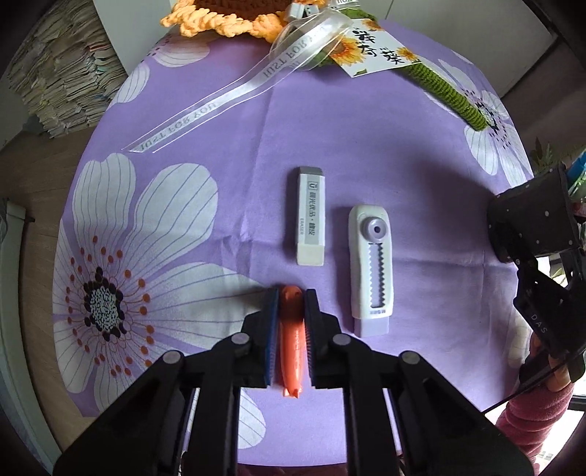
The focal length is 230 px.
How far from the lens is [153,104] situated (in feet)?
0.49

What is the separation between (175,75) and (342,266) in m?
0.24

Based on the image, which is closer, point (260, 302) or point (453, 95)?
point (260, 302)

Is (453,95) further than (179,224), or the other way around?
(453,95)

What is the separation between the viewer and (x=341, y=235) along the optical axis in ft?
0.45

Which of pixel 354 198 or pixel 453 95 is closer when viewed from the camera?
pixel 354 198

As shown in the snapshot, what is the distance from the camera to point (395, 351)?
0.13m

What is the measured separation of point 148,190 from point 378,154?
171 mm

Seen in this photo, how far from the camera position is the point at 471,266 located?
143 mm

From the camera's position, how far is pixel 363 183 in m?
0.15

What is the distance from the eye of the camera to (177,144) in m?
0.14

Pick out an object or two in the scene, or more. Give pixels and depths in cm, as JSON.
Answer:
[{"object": "orange pen", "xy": [291, 340], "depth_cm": 10.8}]

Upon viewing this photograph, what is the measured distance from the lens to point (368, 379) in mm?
53

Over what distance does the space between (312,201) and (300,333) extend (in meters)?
0.07

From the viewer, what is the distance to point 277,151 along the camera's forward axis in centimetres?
14.7

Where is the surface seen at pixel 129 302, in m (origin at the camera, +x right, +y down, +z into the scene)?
(-0.111, 0.043, 0.117)

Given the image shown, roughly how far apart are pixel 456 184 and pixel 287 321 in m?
0.18

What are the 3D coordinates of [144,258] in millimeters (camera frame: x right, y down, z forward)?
(-98, 12, 123)
